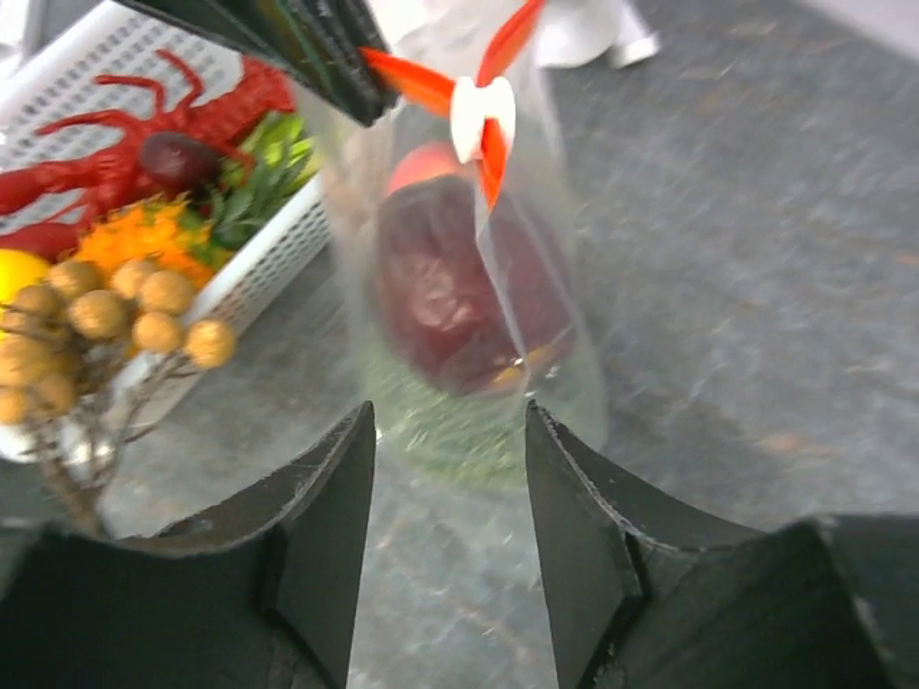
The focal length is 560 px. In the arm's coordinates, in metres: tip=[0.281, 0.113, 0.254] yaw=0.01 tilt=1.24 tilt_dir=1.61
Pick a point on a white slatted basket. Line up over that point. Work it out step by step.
White slatted basket: pixel (273, 237)
Spot straight below the gripper: (490, 509)
Offset right in the image ≈ -0.121 m
Offset up in the image ≈ 0.150 m
Image right, in the arm's axes = (cos(yaw), sin(yaw)) = (cos(0.01), sin(0.01)) = (1.000, 0.010)
Image up, in the arm's axes = (-sin(yaw), cos(yaw)) = (-0.010, 1.000)
Move = offset right * image right + offset up * image up = -0.121 * (1.000, 0.010) + 0.150 * (-0.010, 1.000) = (-0.122, 0.149) m
Goal = tip + move = (0.281, 0.113) + (-0.122, 0.149) = (0.159, 0.262) m
Length of the move = sqrt((-0.122)^2 + 0.149^2) = 0.193 m
Lined up already (within 0.02 m)? 0.193 >= 0.02, so no
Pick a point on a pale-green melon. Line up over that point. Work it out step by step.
Pale-green melon: pixel (448, 431)
Spot straight below the gripper: (490, 509)
Offset right in the image ≈ -0.027 m
Offset up in the image ≈ 0.052 m
Image right, in the arm's axes = (cos(yaw), sin(yaw)) = (cos(0.01), sin(0.01)) = (1.000, 0.010)
Image up, in the arm's axes = (-sin(yaw), cos(yaw)) = (-0.010, 1.000)
Move = offset right * image right + offset up * image up = -0.027 * (1.000, 0.010) + 0.052 * (-0.010, 1.000) = (-0.028, 0.052) m
Goal = tip + move = (0.281, 0.113) + (-0.028, 0.052) = (0.253, 0.165) m
Length of the move = sqrt((-0.028)^2 + 0.052^2) = 0.059 m
Lined up already (within 0.02 m)? 0.059 >= 0.02, so no
